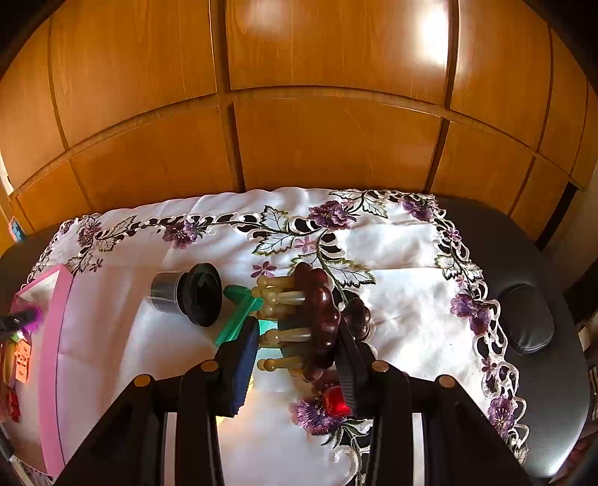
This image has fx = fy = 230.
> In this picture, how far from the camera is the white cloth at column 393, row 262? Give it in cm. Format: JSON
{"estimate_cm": 24.9}
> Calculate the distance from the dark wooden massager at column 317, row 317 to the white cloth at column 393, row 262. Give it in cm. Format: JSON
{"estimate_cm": 18.3}
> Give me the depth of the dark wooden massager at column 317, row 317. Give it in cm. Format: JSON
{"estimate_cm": 10.0}
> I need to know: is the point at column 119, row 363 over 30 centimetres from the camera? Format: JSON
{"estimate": false}
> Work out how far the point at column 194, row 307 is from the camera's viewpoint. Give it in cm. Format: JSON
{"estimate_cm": 17.4}
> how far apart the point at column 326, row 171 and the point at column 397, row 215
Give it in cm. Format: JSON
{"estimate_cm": 15.0}
